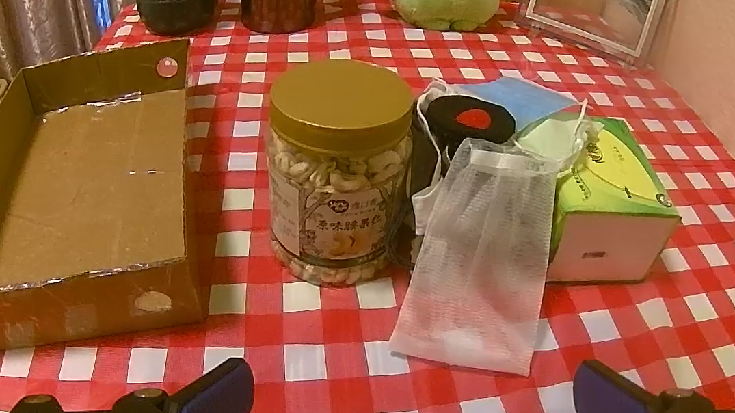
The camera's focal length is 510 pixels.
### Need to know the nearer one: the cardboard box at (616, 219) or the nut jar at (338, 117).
the nut jar

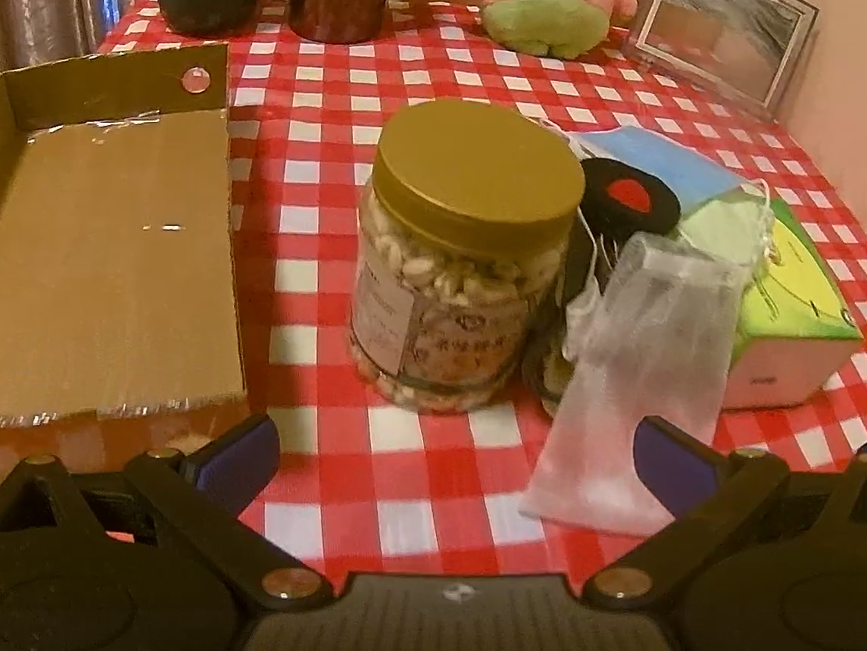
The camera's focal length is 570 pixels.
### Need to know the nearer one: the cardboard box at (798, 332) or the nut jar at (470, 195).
the nut jar

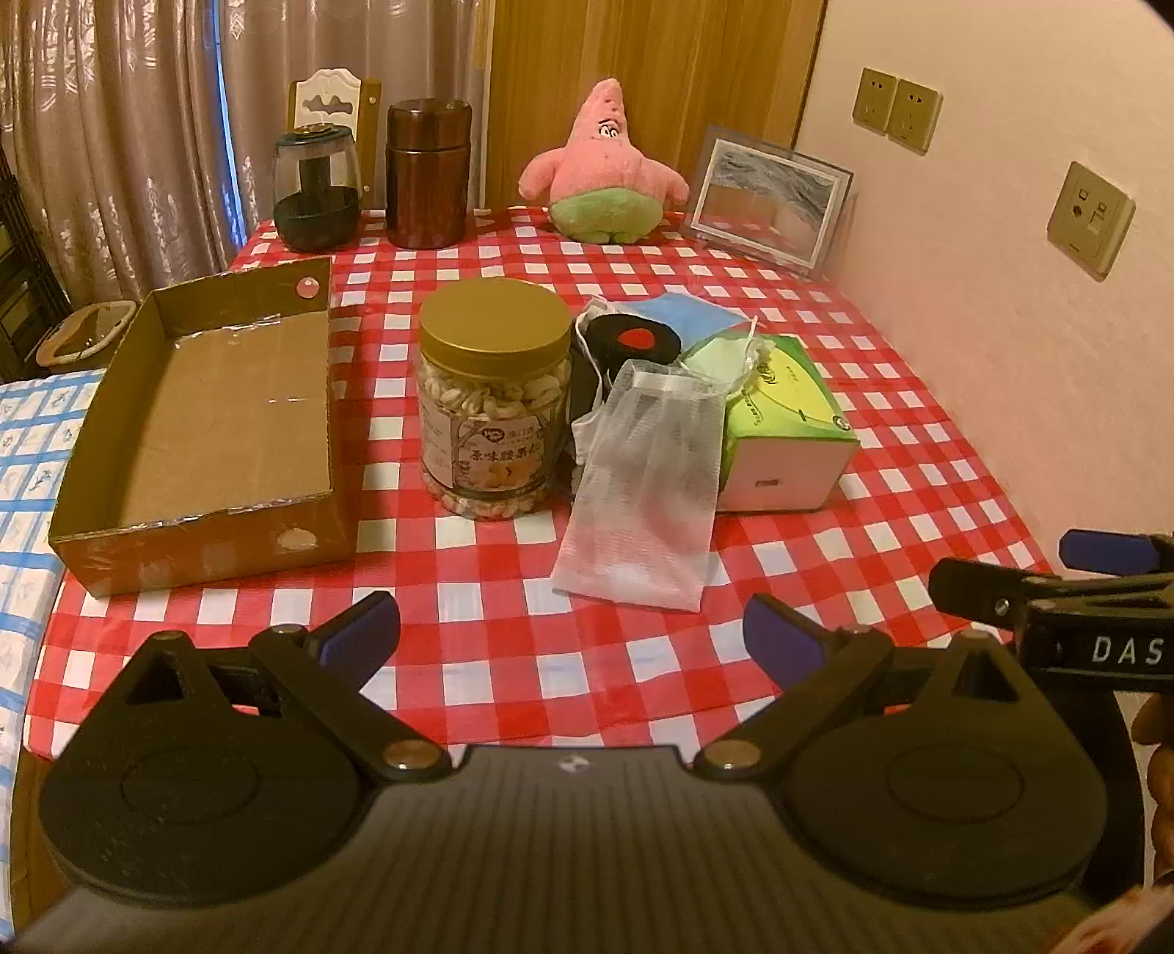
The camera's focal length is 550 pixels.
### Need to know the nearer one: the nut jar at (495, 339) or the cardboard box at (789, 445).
the nut jar

